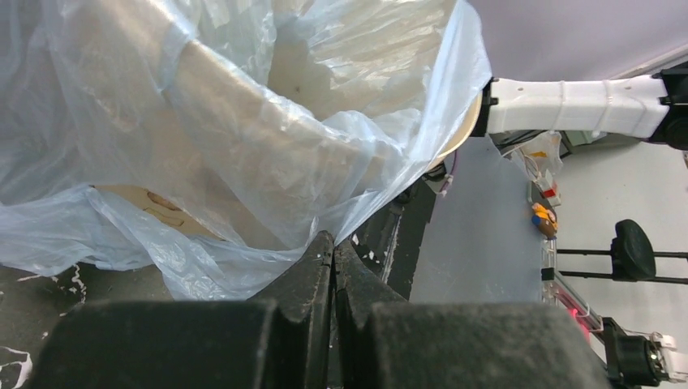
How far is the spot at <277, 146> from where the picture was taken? 12.1 centimeters
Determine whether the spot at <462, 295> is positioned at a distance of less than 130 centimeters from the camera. yes
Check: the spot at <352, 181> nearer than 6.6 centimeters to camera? no
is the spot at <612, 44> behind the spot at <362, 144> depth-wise yes
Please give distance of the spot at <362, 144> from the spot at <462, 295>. 51.9 centimeters
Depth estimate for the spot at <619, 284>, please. 196.7 centimeters
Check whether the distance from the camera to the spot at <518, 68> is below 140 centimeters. yes
